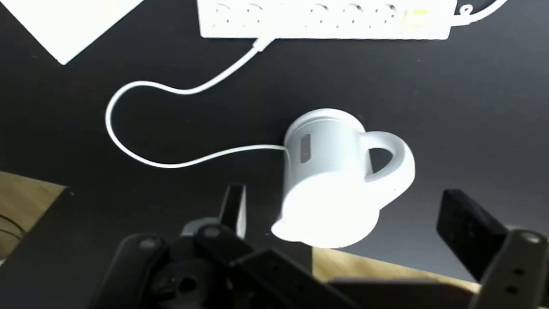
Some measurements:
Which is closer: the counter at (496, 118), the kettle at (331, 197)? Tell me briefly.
The nearer one is the kettle.

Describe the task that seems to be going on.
The gripper seems to be getting ready to handle the kettle on the table.

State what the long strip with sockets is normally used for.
Supplying power to several plugs

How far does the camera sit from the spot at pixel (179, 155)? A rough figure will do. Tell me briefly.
Approximately 643 mm.

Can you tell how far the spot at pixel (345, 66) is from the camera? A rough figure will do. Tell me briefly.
Somewhere near 535 mm.

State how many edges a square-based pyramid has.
Eight edges

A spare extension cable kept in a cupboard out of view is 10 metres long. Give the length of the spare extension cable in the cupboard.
The spare extension cable is 10 metres long.

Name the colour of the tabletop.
The tabletop is black.

